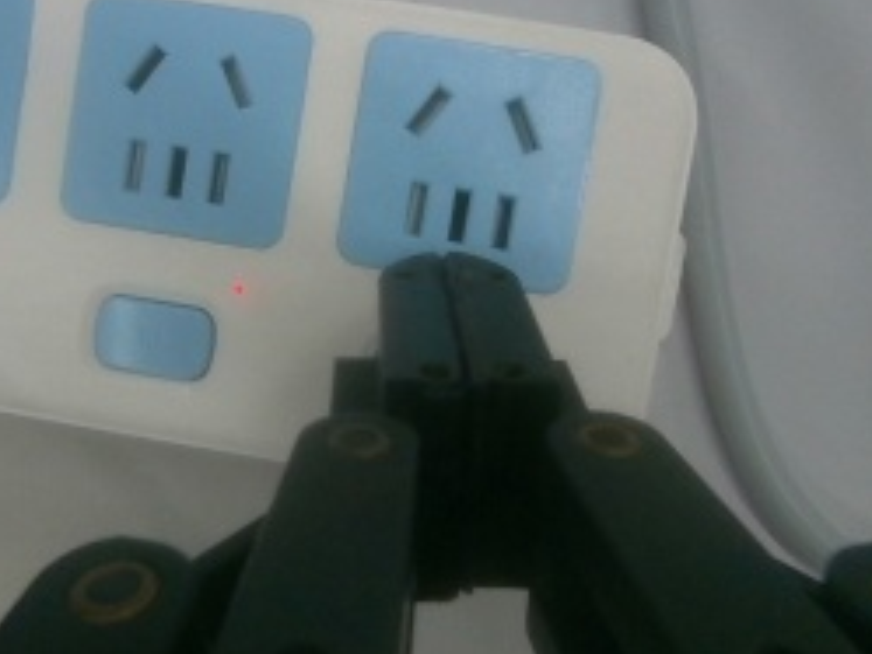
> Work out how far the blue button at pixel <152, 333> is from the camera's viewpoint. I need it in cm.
Approximately 11.4 centimeters.
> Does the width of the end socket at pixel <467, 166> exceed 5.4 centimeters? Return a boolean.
false
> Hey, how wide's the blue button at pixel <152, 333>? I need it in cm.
Just about 1.2 centimeters.
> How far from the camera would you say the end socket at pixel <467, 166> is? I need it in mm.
The end socket at pixel <467, 166> sits about 110 millimeters away.
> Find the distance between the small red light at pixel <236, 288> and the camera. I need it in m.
It's about 0.113 meters away.
